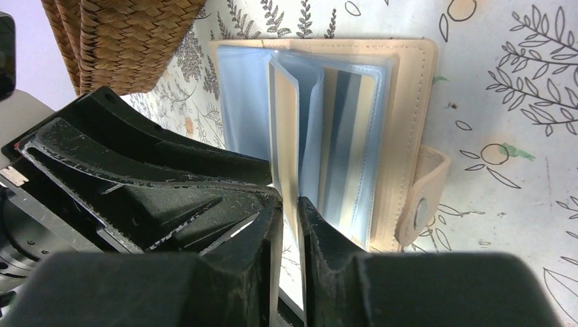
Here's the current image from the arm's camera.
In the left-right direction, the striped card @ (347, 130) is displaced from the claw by 2.7 centimeters right.
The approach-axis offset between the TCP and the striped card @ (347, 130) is 1.9 centimeters.
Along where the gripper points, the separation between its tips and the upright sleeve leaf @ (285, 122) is 2.7 centimeters.
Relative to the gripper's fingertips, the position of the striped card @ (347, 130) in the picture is higher.
